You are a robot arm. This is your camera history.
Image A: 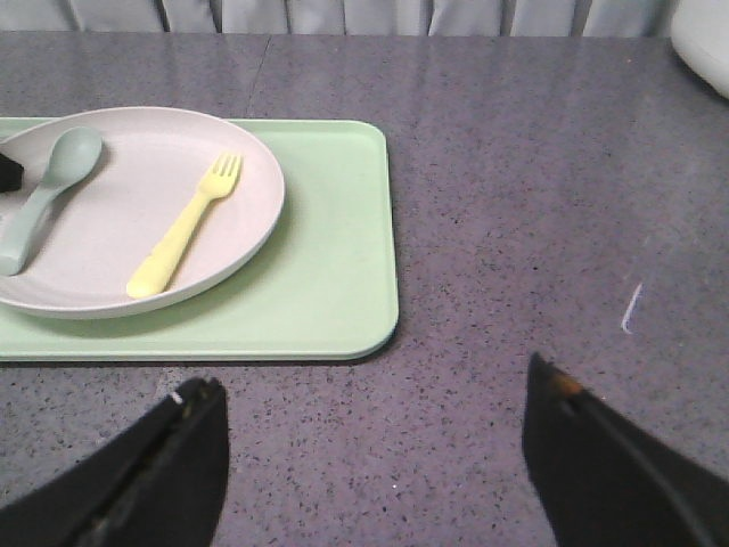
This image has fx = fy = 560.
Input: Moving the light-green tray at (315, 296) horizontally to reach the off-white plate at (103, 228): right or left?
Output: left
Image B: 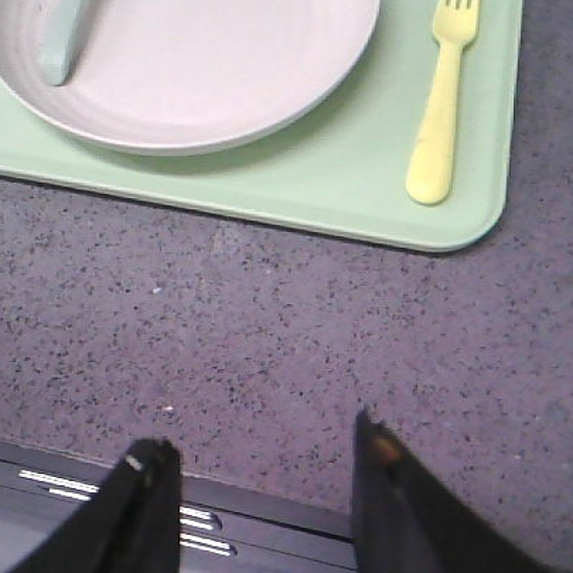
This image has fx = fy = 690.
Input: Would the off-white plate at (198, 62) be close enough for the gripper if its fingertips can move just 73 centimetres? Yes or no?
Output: yes
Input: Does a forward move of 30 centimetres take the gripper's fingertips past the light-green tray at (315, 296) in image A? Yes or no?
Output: yes
